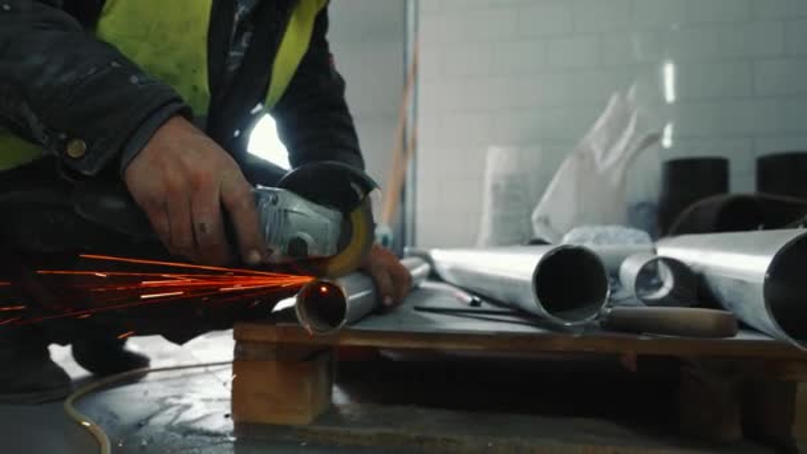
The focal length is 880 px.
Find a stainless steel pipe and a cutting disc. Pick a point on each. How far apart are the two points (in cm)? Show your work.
Stainless steel pipe: at (531, 279), depth ≈ 118.7 cm
Cutting disc: at (352, 242), depth ≈ 122.9 cm
Gap in the image plane ≈ 25.0 cm
Depth gap = 122.9 - 118.7 = 4.2 cm
Total distance = √(gap in the image plane² + depth gap²) = √(25.0² + 4.2²) = 25.4 cm
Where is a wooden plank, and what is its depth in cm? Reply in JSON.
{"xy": [505, 333], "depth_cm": 114.7}
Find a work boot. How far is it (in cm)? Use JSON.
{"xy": [108, 356], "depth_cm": 162.5}
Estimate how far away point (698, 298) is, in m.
1.35
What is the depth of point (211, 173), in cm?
104.3
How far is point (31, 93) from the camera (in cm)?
107.3
